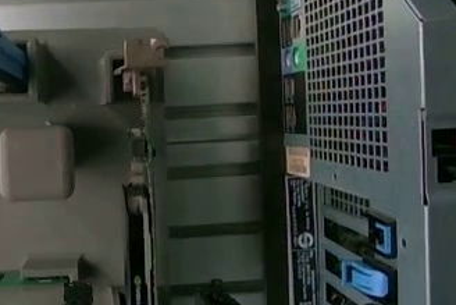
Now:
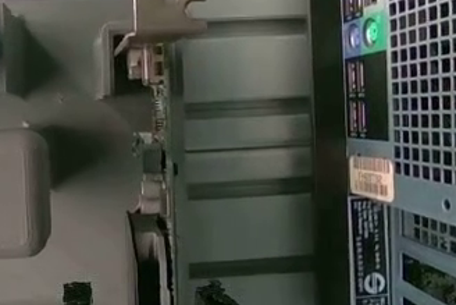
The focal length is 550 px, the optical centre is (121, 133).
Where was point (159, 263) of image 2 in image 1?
[143, 216]
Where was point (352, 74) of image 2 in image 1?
[287, 86]
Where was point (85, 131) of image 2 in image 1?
[92, 128]
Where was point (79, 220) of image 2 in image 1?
[88, 194]
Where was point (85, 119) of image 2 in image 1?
[92, 118]
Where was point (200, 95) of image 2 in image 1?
[178, 101]
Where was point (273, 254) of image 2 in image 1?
[232, 219]
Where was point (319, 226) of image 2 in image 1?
[264, 198]
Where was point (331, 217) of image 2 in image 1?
[273, 191]
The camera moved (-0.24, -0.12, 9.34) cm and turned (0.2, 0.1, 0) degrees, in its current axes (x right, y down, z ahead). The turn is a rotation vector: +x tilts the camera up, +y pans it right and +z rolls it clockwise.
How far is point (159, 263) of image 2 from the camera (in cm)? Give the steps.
In image 1: (143, 216)
Lens distortion: small
Corrected for the turn = (143, 216) rotated by (-0.2, -0.1, 0) degrees = (142, 218)
Parallax in y = 218 − 263 = -45 px
Pixels from centre = 218 − 133 = 85 px
Depth = (focal length × move down − pixels from centre × move ahead) ÷ parallax = (550 × (-0.12) − 85 × 9.34) ÷ (-45) = (-66 − 793.9) ÷ (-45) = -859.9 ÷ (-45) = 19.1 cm
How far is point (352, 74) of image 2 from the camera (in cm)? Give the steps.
In image 1: (287, 86)
Lens distortion: small
Corrected for the turn = (287, 86) rotated by (-0.2, -0.1, 0) degrees = (286, 88)
Parallax in x = 286 − 352 = -66 px
Pixels from centre = 286 − 121 = 165 px
Depth = (focal length × move right − pixels from centre × move ahead) ÷ parallax = (550 × (-0.24) − 165 × 9.34) ÷ (-66) = (-132 − 1541.1) ÷ (-66) = -1673.1 ÷ (-66) = 25.3 cm
